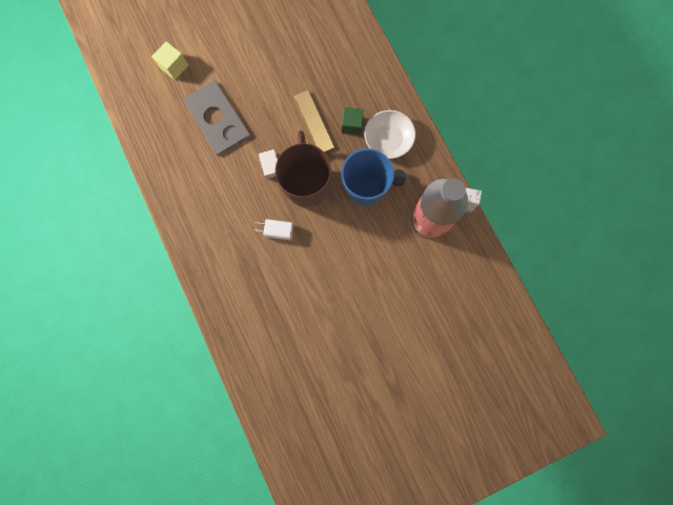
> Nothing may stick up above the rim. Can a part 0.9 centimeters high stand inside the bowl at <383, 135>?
Yes
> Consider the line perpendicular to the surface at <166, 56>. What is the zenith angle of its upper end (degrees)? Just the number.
0
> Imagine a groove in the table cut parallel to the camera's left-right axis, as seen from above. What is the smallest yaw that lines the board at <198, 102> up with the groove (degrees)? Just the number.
57
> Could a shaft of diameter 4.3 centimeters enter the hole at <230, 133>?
No
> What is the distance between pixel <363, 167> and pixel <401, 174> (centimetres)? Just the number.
6.7
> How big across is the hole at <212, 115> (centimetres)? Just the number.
3.3
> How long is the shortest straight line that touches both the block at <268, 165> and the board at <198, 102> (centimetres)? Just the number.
4.2
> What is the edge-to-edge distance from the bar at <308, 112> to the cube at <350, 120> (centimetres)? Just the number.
2.3
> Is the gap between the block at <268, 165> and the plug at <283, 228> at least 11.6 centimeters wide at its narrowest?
No
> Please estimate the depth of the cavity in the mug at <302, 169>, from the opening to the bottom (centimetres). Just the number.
8.2
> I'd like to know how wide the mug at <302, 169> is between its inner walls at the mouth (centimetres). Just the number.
8.3
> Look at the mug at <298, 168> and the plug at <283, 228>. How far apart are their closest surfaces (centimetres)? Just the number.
3.1
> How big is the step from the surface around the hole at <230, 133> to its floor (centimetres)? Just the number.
0.4
